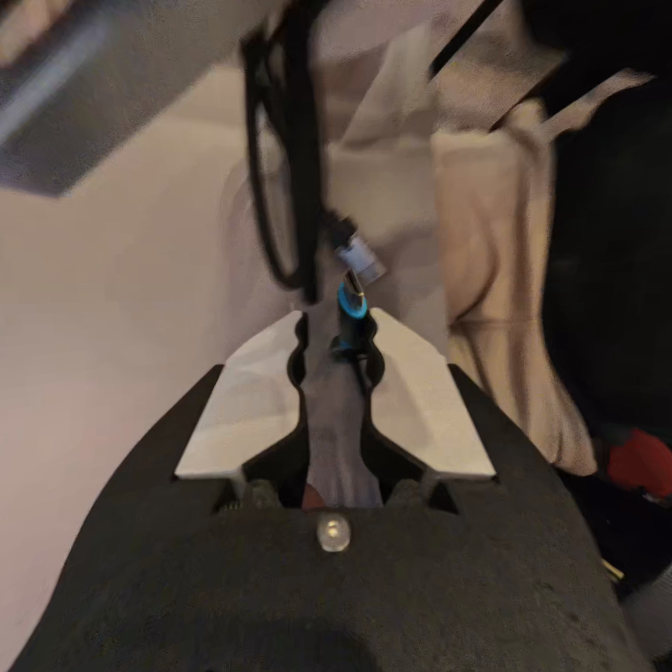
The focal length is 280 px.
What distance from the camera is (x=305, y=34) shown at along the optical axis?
0.054m

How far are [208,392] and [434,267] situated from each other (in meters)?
0.218

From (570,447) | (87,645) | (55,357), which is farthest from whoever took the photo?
(570,447)

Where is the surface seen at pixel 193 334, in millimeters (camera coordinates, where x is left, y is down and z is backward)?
(90, -1, -177)

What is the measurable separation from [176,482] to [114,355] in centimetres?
13.9

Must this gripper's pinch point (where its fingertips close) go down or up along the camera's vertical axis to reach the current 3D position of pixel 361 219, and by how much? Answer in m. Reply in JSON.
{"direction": "up", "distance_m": 0.080}

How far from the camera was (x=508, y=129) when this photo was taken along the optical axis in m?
0.322

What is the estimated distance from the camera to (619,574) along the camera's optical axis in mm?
283

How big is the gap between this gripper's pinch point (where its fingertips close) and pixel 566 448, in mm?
358

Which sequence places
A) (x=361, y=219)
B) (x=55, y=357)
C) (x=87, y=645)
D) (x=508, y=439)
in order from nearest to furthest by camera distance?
(x=87, y=645) < (x=508, y=439) < (x=55, y=357) < (x=361, y=219)

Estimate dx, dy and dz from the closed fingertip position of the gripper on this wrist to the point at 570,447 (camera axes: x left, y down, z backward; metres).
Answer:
(-0.273, 0.140, -0.185)

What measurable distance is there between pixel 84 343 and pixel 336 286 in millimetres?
157

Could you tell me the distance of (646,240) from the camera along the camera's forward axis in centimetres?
21.7

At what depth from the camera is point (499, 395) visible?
0.297 meters

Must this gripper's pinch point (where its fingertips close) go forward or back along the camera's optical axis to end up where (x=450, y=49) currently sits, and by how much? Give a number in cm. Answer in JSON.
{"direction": "forward", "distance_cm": 54.2}

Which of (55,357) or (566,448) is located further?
(566,448)

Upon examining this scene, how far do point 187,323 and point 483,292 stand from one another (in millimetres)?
289

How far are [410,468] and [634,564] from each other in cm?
41.8

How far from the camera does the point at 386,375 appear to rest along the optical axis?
0.088m

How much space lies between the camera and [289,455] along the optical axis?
0.237ft

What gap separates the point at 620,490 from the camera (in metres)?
0.379

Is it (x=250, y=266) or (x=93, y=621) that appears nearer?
(x=93, y=621)

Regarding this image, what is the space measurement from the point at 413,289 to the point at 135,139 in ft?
0.686

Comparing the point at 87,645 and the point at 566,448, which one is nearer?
the point at 87,645

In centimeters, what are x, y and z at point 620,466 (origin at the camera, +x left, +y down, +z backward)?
(-128.0, 58.8, -127.1)

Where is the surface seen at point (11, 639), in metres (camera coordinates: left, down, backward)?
(0.174, 0.163, -0.151)

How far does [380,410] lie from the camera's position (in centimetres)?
7.7
